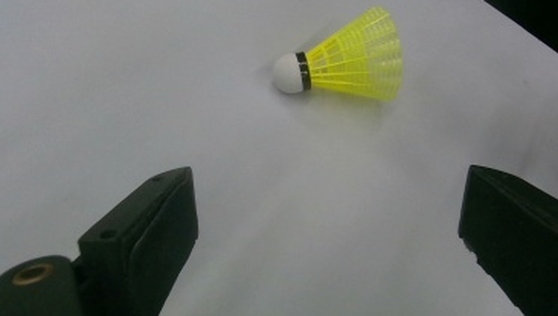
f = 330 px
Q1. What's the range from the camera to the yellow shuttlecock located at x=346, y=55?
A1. about 21.6 cm

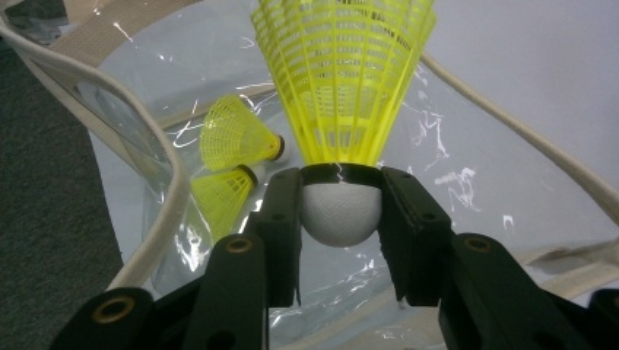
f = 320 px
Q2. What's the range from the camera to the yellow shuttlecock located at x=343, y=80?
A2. about 9.7 cm

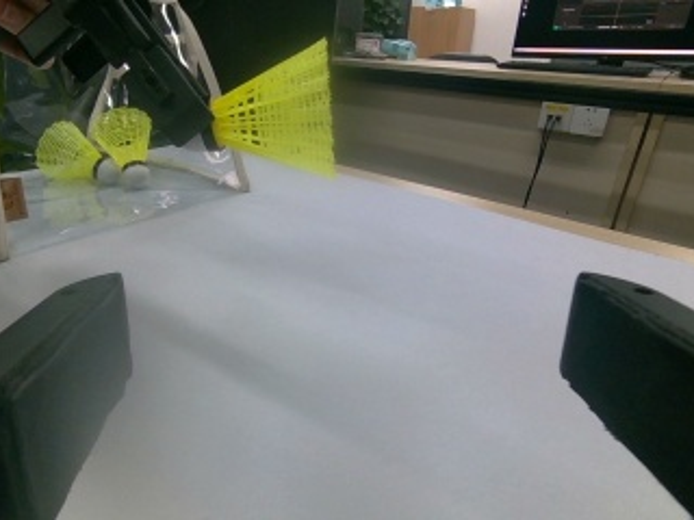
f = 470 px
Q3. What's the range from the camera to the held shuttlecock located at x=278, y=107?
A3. about 21.3 cm

